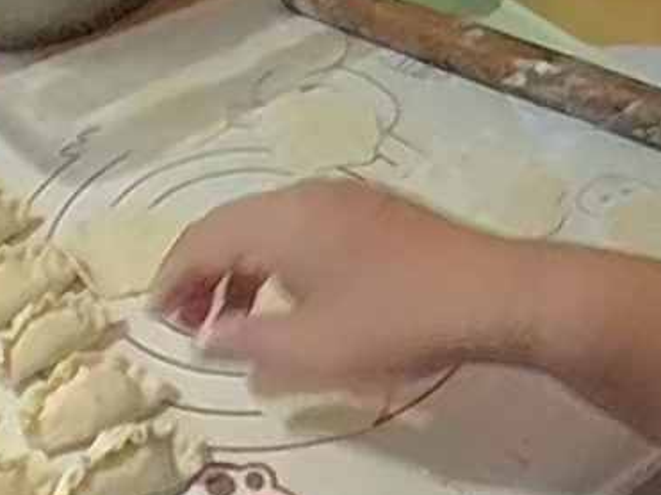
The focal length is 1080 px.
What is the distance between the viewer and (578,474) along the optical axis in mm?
432

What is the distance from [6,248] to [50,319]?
5.3cm

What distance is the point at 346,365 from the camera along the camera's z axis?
0.384 m

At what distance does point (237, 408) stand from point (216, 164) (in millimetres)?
158

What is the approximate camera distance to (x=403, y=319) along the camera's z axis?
0.368 m

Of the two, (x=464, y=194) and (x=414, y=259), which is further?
(x=464, y=194)

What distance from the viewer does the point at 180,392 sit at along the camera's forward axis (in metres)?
0.454

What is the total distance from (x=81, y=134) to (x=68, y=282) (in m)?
0.127

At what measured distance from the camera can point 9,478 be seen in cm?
40.5

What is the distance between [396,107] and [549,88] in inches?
3.31

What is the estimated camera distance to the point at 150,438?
41.0 centimetres

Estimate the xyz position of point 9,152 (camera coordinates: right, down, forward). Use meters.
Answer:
(-0.171, -0.050, 0.574)

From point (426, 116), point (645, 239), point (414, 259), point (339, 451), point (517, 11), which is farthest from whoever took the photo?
point (517, 11)

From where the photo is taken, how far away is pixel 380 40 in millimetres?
650

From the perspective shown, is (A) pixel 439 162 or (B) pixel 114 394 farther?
(A) pixel 439 162

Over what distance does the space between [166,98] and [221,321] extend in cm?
25.6

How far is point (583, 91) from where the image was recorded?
0.587 metres

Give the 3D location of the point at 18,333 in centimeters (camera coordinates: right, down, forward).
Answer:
(-13.2, 3.7, 45.3)

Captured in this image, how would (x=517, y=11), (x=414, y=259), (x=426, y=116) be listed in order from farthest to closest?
(x=517, y=11) → (x=426, y=116) → (x=414, y=259)

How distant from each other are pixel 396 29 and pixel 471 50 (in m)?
0.055

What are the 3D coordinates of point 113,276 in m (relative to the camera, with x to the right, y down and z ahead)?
(-0.101, 0.014, 0.500)

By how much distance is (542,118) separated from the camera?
596mm

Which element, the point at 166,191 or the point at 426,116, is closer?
the point at 166,191
